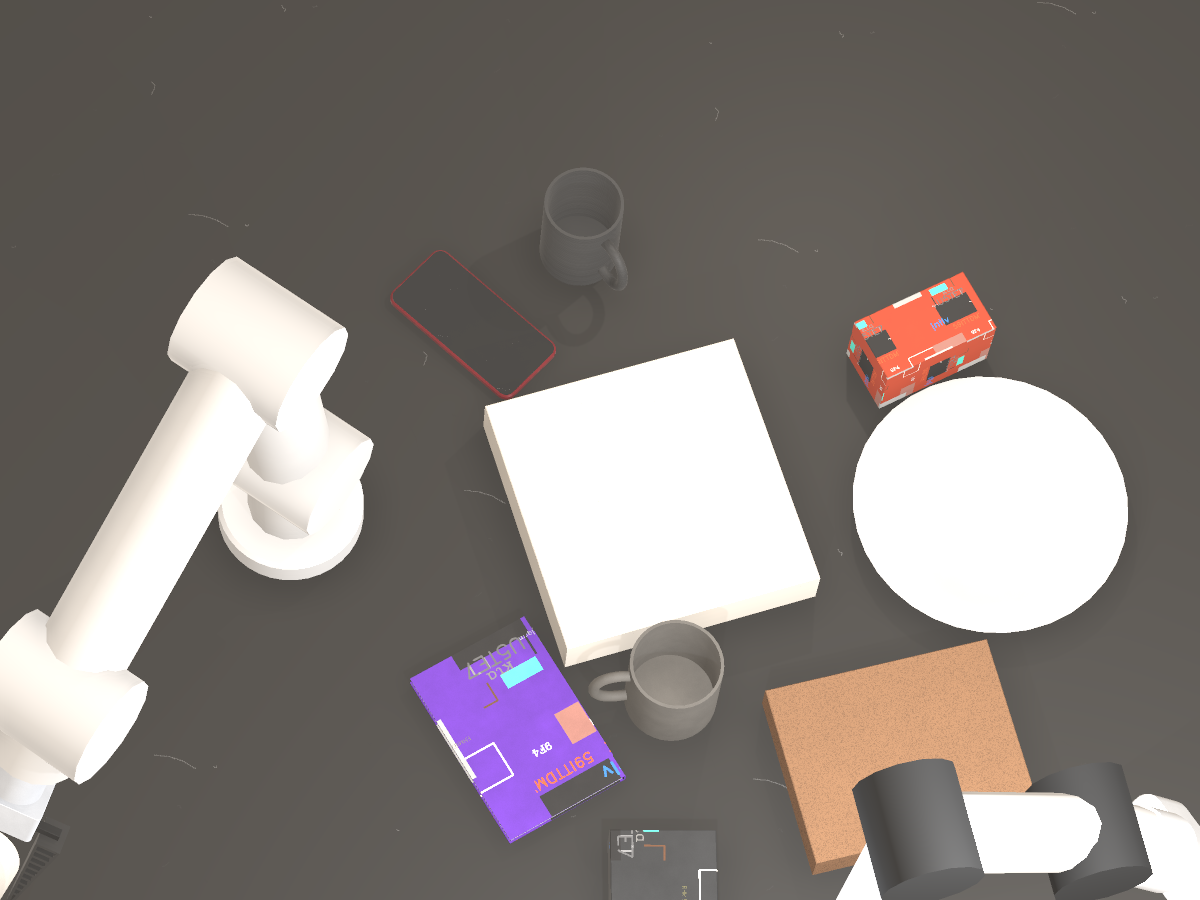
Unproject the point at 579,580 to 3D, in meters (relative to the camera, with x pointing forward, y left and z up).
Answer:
(4.324, 0.019, -0.122)

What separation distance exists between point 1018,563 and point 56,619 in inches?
38.49

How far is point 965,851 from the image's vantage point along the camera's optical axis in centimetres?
372.5

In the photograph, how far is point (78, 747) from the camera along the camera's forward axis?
390.9 centimetres

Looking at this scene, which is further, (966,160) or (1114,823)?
(966,160)

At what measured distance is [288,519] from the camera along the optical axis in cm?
423.6

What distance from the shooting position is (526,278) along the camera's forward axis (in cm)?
449.6

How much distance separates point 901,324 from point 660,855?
1.872 ft

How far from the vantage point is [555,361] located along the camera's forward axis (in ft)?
14.64

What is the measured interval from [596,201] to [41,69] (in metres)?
0.56

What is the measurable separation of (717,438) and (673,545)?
118 millimetres

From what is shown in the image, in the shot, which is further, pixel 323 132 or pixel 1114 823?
pixel 323 132

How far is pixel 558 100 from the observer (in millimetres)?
4573

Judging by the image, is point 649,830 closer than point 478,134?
Yes

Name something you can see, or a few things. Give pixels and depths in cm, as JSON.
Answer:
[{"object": "book", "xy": [517, 729], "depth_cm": 430.4}]

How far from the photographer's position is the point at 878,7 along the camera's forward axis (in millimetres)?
4634

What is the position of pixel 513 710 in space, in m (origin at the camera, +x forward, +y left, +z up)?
(4.311, 0.080, -0.242)

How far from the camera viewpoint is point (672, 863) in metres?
4.23
